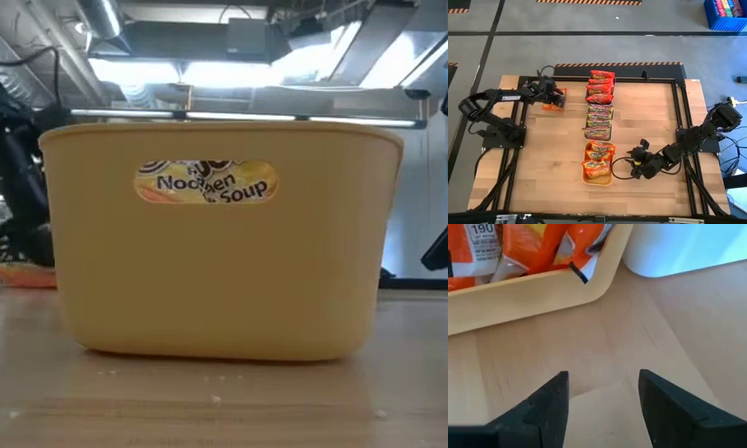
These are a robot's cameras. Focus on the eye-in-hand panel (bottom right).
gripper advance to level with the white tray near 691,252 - 85mm
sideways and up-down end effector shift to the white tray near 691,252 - right 71mm, up 63mm
